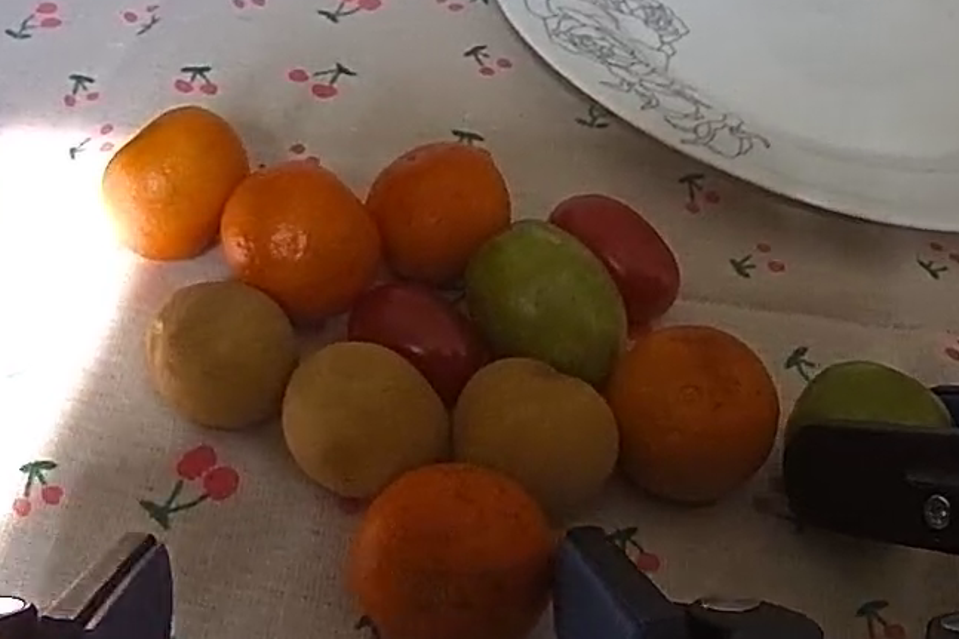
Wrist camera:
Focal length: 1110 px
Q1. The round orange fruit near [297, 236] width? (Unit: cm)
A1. about 3.1 cm

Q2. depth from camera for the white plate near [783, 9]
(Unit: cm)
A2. about 30.3 cm

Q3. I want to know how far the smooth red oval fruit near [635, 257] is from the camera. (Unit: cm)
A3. about 21.7 cm

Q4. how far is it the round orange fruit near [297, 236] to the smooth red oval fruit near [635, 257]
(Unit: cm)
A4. about 6.7 cm

